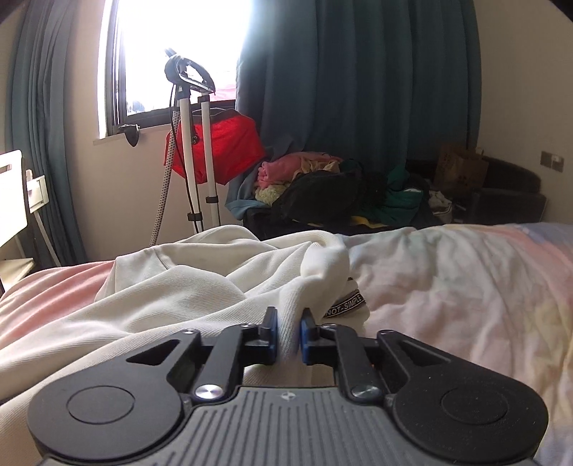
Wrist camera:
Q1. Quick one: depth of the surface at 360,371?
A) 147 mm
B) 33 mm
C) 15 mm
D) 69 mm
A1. D

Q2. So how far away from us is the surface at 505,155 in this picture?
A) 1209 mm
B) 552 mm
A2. A

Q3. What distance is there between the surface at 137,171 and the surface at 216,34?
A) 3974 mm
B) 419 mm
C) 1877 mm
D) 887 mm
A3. D

